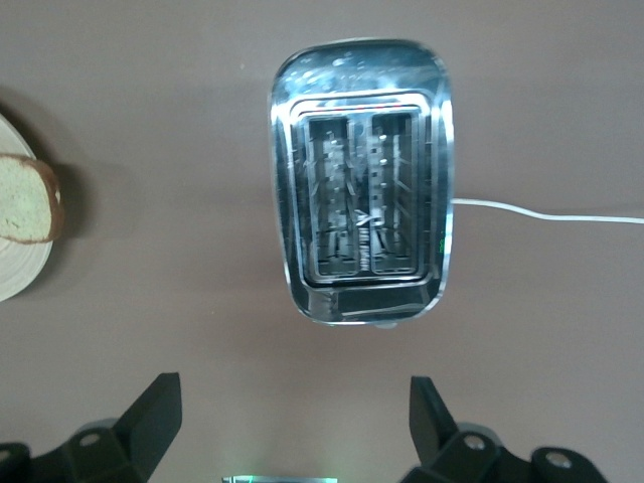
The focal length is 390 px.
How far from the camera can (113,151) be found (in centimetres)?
51.3

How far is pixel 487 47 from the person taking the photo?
469 mm

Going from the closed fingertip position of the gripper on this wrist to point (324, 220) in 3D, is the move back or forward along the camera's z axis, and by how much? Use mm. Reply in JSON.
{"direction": "forward", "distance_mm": 206}

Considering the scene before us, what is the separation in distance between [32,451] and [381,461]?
589mm

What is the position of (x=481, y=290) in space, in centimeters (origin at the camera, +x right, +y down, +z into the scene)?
(22.5, 6.8, 55.6)

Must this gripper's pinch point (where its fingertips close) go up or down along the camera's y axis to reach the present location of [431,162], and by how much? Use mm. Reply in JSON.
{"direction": "up", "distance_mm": 128}

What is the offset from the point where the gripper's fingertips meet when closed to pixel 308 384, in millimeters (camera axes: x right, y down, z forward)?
(-14, 162, 443)

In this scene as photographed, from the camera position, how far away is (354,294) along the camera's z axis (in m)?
0.364

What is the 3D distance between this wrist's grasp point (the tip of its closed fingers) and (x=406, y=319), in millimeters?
228

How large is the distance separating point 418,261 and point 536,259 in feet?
0.900

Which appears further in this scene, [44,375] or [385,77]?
[44,375]

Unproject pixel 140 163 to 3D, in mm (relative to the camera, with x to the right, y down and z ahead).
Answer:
(-246, -106, 517)

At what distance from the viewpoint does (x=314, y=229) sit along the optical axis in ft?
1.166

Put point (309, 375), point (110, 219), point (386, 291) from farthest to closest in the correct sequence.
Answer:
point (309, 375) → point (110, 219) → point (386, 291)

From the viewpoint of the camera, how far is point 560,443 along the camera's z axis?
628mm

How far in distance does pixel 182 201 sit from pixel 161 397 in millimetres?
436

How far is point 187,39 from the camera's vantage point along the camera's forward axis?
1.552 ft

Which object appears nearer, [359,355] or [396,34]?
[396,34]

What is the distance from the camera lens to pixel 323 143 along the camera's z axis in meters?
0.337

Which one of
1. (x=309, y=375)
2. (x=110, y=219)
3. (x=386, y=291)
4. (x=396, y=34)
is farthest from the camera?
(x=309, y=375)

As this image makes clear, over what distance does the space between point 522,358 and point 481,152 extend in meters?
0.319

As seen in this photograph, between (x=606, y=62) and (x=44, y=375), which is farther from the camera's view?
(x=44, y=375)

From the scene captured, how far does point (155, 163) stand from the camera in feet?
1.694

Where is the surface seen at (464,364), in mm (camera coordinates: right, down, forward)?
(213, 185, 591)

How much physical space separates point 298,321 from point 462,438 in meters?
0.480

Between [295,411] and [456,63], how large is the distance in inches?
21.72

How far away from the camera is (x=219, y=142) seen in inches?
19.95
